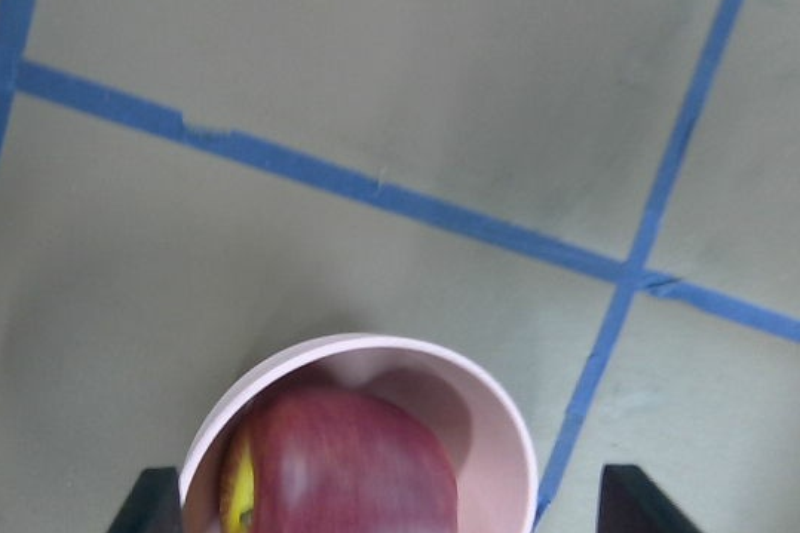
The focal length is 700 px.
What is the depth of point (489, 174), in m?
0.260
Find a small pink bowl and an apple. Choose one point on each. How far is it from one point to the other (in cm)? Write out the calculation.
Small pink bowl: pixel (422, 376), depth ≈ 24.3 cm
Apple: pixel (340, 487), depth ≈ 21.5 cm
Gap across the image ≈ 4.3 cm
Depth gap = 24.3 − 21.5 = 2.8 cm
Total distance = √(gap across the image² + depth gap²) = √(4.3² + 2.8²) = 5.1 cm
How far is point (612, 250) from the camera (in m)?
0.282
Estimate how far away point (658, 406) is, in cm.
30.7
